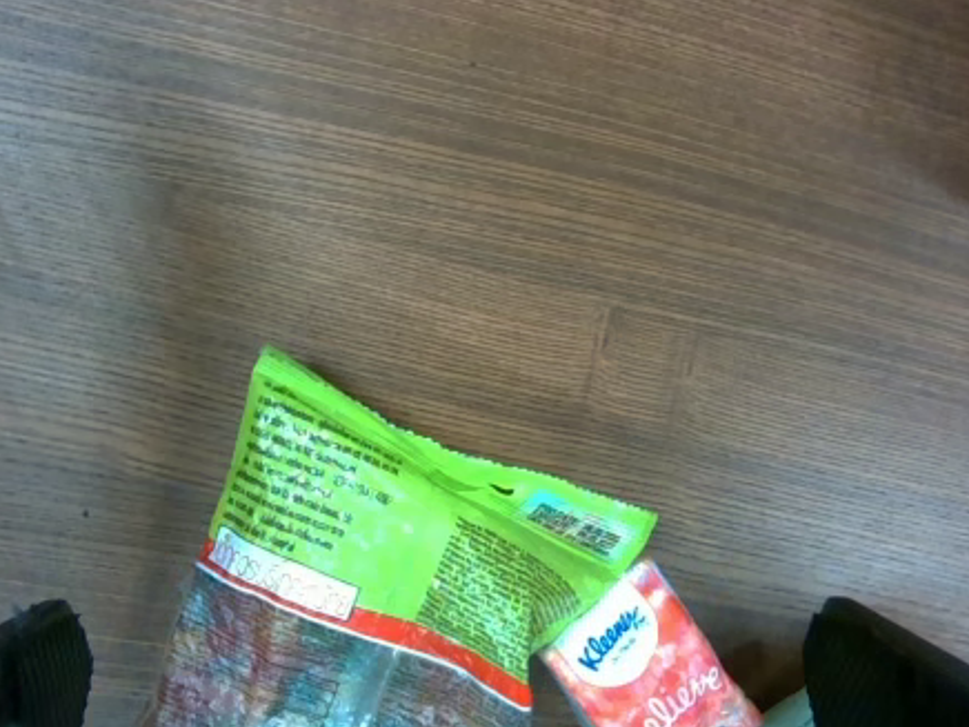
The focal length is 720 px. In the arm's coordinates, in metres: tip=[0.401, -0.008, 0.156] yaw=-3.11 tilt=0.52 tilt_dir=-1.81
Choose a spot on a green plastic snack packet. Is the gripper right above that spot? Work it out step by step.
Green plastic snack packet: pixel (407, 559)
Going straight down, the gripper lands at: (384, 509)
Gap right in the image ≈ 0.007 m
Gap up in the image ≈ -0.014 m
Image right, in the arm's axes = (cos(yaw), sin(yaw)) = (cos(-3.11), sin(-3.11)) = (-1.000, -0.032)
Image up, in the arm's axes = (-sin(yaw), cos(yaw)) = (0.032, -1.000)
Move = gap right · image right + gap up · image up = 0.007 · (-1.000, -0.032) + (-0.014) · (0.032, -1.000) = (-0.007, 0.014) m
Goal = tip + move = (0.401, -0.008) + (-0.007, 0.014) = (0.394, 0.006) m
Distance to move = √((-0.007)² + 0.014²) = 0.016 m
Lined up (within 0.02 m)? 0.016 < 0.02, so yes
